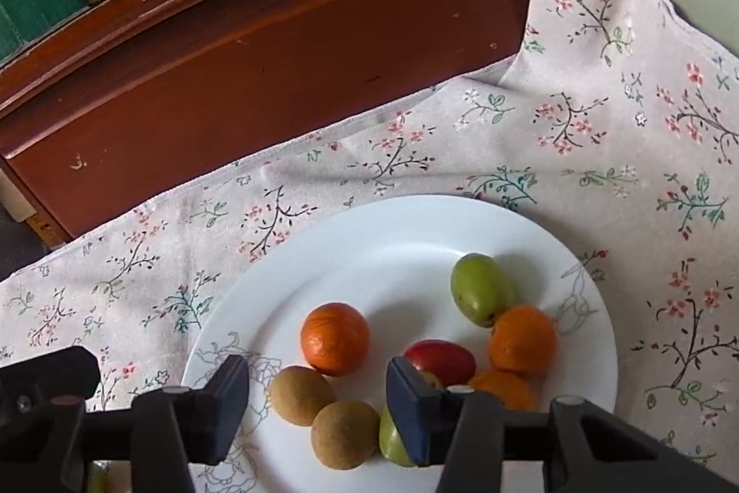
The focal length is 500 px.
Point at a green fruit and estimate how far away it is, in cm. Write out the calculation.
Position in the image: (484, 290)
Opposite edges: (458, 308), (501, 269)
Size in the image = sqrt((501 - 458)^2 + (308 - 269)^2) = 58 px
True size: about 2.6 cm
Depth = focal length * true size / size in the image = 500 * 2.6 / 58 = 22.4 cm
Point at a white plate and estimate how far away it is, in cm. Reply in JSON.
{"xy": [382, 256], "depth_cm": 27.0}
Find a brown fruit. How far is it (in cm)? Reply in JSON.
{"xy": [300, 391], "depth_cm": 21.2}
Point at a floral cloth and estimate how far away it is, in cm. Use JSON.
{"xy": [701, 196], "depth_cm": 20.6}
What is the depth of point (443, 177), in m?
0.290
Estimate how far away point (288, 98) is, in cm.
34.1
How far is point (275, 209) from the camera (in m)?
0.326
